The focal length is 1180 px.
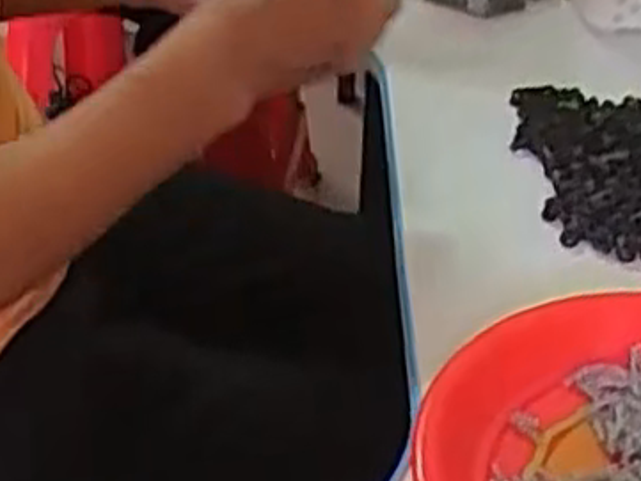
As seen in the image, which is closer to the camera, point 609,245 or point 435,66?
point 609,245

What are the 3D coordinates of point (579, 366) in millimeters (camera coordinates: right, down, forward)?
(122, 59, 557)

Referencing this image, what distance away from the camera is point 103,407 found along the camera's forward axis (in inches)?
26.04

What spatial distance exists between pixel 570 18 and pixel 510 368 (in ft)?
1.237

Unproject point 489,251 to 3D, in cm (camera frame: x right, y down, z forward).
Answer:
(9.3, 0.6, 65.4)

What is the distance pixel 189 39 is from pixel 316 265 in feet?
0.878

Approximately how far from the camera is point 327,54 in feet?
1.958

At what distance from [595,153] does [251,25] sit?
0.237 m

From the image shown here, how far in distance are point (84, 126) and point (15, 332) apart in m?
0.187

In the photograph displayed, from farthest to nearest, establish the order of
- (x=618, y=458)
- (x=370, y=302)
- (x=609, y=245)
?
(x=370, y=302) → (x=609, y=245) → (x=618, y=458)

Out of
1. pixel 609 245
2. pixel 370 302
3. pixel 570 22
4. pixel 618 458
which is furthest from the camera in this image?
pixel 570 22

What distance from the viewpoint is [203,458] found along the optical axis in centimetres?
66.2

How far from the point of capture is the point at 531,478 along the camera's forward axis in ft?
1.668

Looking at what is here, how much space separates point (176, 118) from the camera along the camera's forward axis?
21.65 inches

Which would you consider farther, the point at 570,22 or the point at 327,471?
the point at 570,22

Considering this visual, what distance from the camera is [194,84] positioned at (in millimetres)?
559

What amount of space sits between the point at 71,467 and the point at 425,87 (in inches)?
14.66

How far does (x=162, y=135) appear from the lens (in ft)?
1.762

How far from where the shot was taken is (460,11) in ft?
2.804

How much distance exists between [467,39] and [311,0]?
11.59 inches

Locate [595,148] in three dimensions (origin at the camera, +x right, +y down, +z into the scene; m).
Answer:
(0.162, -0.054, 0.697)

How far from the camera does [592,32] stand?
2.752 ft

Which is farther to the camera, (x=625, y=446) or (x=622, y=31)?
(x=622, y=31)
